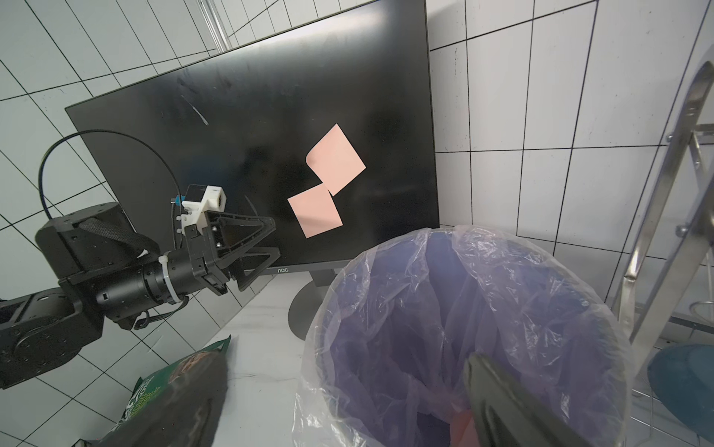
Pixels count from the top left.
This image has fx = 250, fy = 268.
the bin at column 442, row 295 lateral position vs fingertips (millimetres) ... 133 to the right
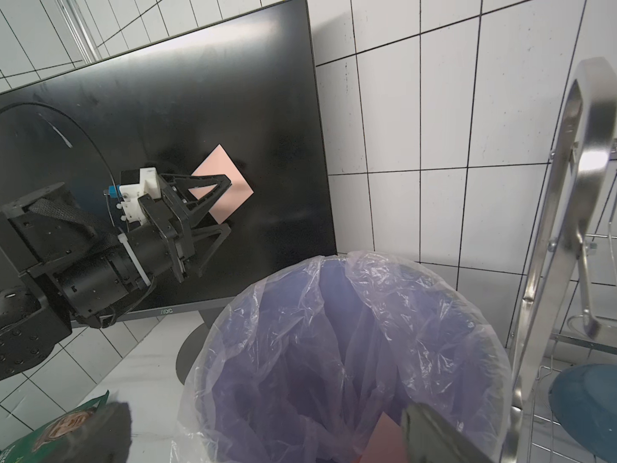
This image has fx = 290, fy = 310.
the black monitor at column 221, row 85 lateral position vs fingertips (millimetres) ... 63 to the left
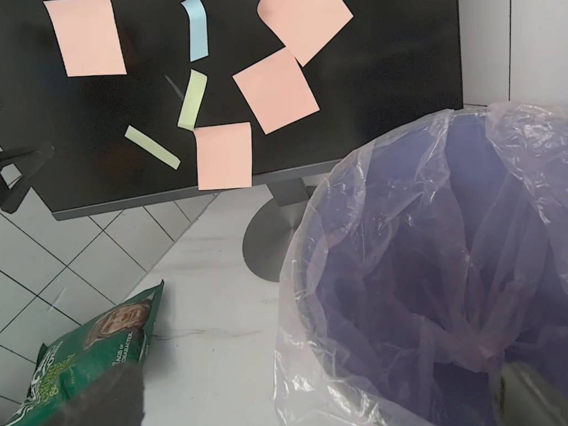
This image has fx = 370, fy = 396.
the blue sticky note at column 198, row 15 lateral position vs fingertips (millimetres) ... 135 to the left
